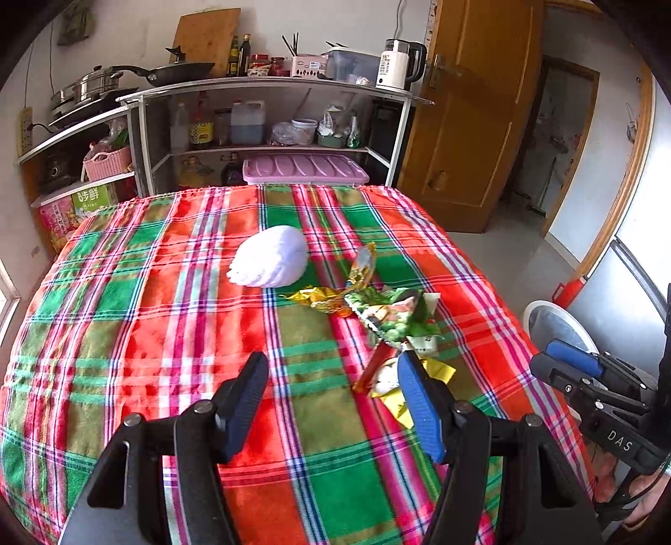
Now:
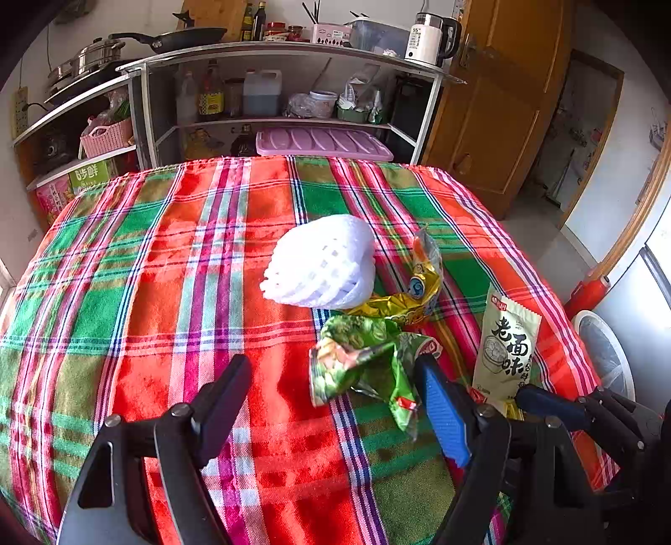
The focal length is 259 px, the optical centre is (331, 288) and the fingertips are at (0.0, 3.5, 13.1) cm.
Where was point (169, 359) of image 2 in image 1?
[168, 318]
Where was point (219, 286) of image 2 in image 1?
[203, 276]
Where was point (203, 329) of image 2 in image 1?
[191, 301]
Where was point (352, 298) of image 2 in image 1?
[280, 279]
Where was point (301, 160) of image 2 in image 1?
[269, 188]
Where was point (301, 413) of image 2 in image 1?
[247, 347]
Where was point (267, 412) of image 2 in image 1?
[226, 348]
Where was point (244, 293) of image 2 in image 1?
[219, 280]
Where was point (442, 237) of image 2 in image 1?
[375, 241]
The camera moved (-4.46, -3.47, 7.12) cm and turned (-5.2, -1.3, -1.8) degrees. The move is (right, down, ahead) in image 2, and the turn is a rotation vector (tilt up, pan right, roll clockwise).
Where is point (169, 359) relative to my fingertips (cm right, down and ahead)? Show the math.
Same point in image 1: (168, 318)
Lens distortion: too large to triangulate
Depth by eye ≈ 11.9 cm
Right of the camera ≈ -9.0 cm
Down from the camera ≈ 3.9 cm
Offset = (right, down, depth) - fingertips = (-9.0, 3.9, 11.9) - (0.0, 3.5, 13.1) = (-9.0, 0.4, -1.2) cm
Between the fingers? no
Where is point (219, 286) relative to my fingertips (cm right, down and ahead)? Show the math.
Same point in image 1: (203, 276)
Lens distortion: too large to triangulate
Depth by eye ≈ 15.5 cm
Right of the camera ≈ -7.2 cm
Down from the camera ≈ -0.1 cm
Offset = (right, down, depth) - fingertips = (-7.2, -0.1, 15.5) - (0.0, 3.5, 13.1) = (-7.2, -3.6, 2.4) cm
Between the fingers? no
